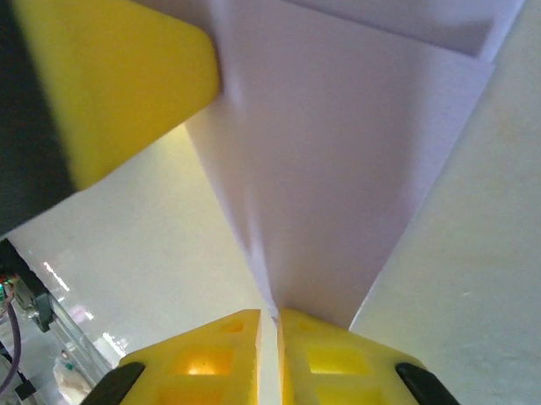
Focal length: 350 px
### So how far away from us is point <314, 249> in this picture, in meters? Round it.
roughly 0.08 m

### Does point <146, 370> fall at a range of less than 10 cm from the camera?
yes

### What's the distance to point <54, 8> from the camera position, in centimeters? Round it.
roughly 5 cm

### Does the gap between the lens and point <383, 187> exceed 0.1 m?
no

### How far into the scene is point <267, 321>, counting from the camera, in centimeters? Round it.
roughly 11 cm

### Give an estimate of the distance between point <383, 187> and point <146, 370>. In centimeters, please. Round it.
roughly 6 cm

